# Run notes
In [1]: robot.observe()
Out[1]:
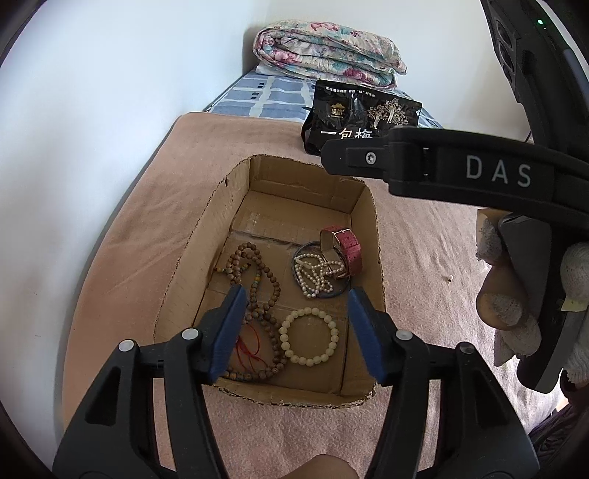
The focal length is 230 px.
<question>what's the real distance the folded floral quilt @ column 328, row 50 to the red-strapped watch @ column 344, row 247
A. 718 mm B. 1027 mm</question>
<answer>B</answer>
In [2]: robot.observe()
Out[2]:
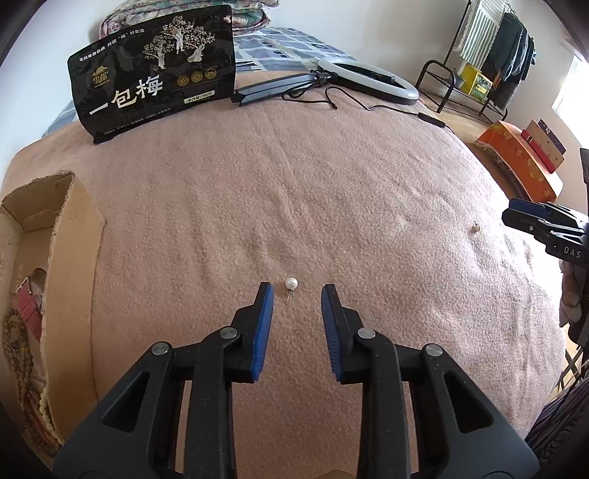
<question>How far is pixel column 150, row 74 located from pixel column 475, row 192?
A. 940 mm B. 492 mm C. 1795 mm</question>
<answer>B</answer>
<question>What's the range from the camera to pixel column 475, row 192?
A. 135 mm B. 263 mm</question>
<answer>B</answer>
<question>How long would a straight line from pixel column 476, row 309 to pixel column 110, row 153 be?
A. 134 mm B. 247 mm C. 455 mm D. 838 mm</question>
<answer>C</answer>
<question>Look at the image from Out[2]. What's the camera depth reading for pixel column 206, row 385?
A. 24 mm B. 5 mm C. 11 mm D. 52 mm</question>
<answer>D</answer>
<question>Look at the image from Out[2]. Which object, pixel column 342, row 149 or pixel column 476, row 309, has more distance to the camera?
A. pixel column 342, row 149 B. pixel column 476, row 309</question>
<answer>A</answer>
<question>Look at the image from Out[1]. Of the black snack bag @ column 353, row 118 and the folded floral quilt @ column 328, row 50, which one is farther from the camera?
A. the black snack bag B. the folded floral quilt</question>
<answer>B</answer>
